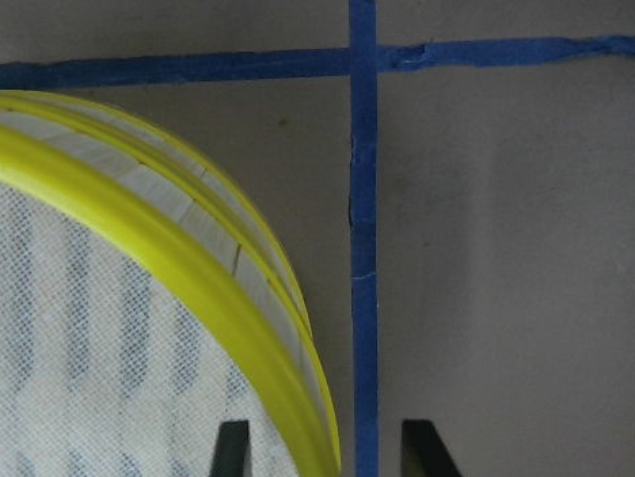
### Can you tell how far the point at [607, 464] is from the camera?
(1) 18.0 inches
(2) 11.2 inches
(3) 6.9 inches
2

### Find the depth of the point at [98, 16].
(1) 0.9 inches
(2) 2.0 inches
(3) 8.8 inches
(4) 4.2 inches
3

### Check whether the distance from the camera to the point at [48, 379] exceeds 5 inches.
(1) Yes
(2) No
1

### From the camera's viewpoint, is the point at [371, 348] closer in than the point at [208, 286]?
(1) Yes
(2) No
2

